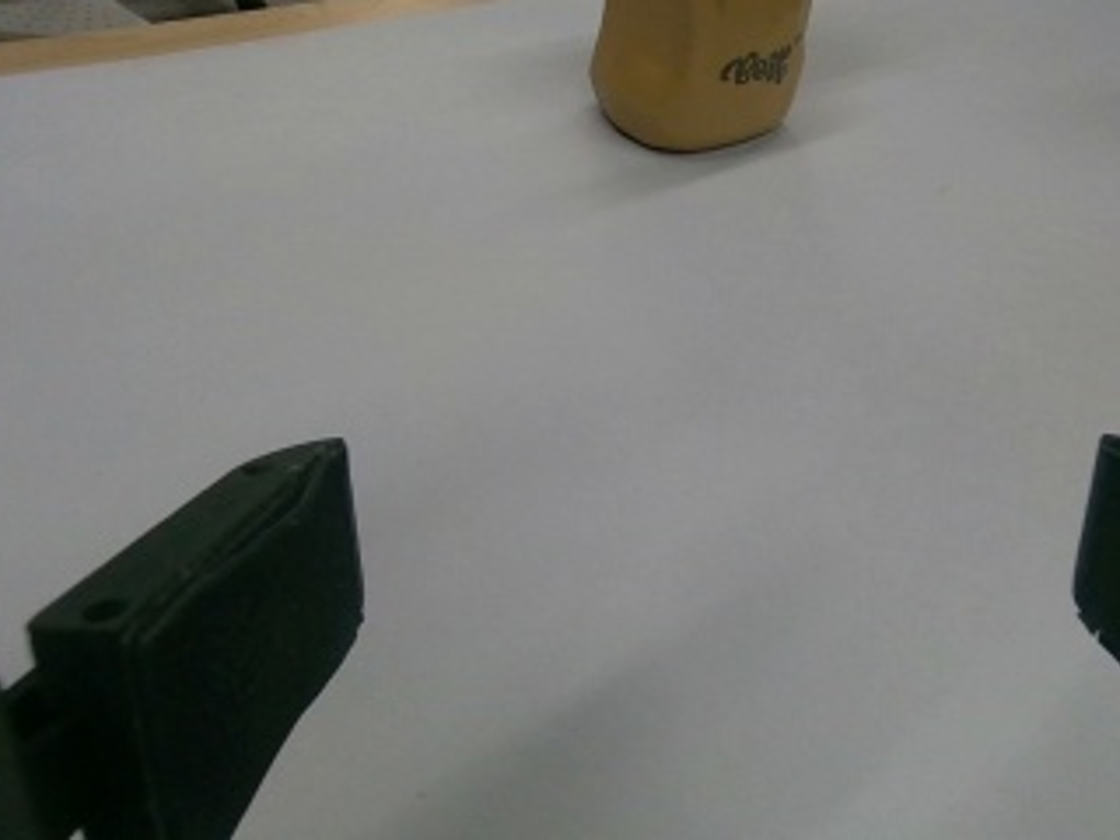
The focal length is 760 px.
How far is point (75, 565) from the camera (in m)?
0.157
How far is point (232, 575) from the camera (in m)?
0.068
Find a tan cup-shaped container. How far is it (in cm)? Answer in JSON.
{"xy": [694, 64], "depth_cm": 27.1}
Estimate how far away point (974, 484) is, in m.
0.193
